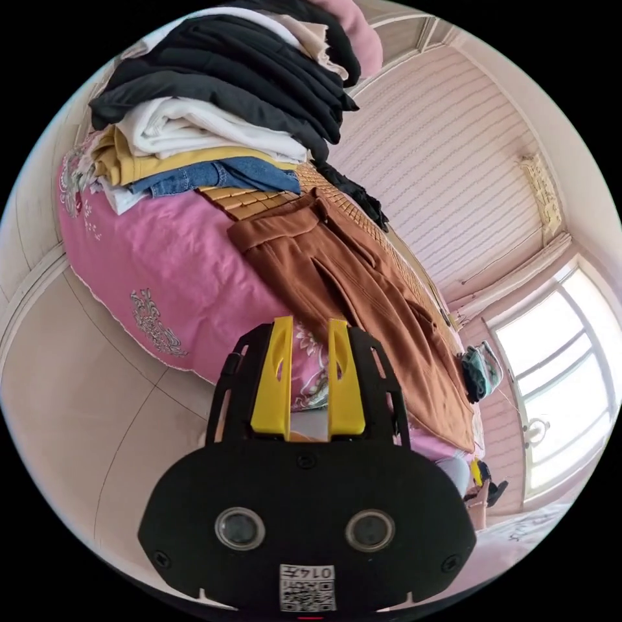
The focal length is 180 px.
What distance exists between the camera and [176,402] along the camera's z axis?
513mm

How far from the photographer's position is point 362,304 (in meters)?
0.29

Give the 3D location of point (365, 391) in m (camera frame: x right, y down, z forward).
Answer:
(0.023, 0.032, 0.074)

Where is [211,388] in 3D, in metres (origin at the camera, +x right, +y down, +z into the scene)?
(-0.401, 0.279, 0.626)

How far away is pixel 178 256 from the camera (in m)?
0.17

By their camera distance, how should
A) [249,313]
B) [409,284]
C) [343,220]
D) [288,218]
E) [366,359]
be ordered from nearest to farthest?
[366,359]
[249,313]
[288,218]
[343,220]
[409,284]

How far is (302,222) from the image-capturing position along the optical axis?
0.949 ft

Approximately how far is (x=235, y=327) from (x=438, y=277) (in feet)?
9.83

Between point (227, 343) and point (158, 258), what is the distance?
0.449ft

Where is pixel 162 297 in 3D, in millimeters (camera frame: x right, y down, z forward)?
(-192, -26, 186)

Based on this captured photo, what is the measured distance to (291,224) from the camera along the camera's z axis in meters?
0.26

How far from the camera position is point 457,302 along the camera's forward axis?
2391 mm

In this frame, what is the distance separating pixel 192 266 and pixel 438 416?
588 millimetres

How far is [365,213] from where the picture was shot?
1.11 meters

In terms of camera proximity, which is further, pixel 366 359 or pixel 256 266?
pixel 256 266

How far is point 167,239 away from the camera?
16.5 centimetres

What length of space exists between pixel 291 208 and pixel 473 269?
3025 millimetres

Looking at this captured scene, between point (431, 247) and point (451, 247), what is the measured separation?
30.6 cm

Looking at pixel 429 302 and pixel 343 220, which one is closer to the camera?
pixel 343 220

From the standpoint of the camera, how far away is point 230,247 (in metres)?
0.20

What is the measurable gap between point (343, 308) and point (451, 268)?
9.385 ft

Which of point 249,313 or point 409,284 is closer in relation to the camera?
point 249,313

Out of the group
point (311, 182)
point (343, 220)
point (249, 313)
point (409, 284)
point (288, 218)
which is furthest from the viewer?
point (409, 284)
